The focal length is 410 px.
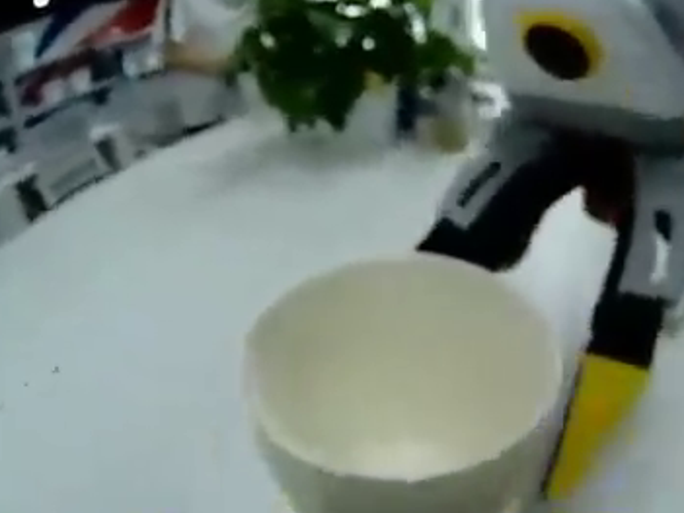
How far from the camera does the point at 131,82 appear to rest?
4200 mm

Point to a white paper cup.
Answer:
(402, 404)

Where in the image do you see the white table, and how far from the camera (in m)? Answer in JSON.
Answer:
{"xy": [61, 394], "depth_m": 0.247}

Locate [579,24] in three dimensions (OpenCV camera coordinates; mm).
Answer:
(72, -79, 102)

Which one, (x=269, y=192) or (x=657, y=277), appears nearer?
(x=657, y=277)

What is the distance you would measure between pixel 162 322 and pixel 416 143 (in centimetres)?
53.1

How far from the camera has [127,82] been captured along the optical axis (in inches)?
164.54

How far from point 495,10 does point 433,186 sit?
37.8cm

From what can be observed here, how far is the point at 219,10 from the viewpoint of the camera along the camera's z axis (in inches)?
49.88

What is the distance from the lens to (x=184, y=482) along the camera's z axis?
17.8cm

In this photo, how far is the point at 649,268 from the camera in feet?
0.362

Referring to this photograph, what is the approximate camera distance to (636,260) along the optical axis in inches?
4.50

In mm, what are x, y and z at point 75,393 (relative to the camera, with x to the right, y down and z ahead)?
(-198, 88, 247)

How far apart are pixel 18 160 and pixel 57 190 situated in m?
0.443

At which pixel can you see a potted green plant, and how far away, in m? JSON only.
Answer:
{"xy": [343, 47], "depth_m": 0.517}

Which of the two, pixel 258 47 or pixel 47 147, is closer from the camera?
pixel 258 47

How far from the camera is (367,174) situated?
0.560m

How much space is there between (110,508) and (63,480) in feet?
0.152

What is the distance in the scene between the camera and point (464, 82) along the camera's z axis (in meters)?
0.609

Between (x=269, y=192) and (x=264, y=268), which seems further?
(x=269, y=192)
